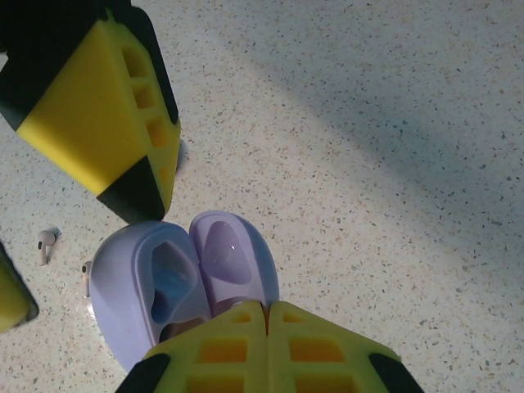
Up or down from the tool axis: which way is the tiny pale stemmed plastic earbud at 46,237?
down

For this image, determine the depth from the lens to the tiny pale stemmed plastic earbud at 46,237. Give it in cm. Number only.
30.3

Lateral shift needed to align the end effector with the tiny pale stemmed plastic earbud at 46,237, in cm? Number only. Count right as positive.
-21.0

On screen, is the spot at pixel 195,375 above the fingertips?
no

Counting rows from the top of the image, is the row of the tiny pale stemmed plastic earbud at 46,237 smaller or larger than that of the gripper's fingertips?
smaller

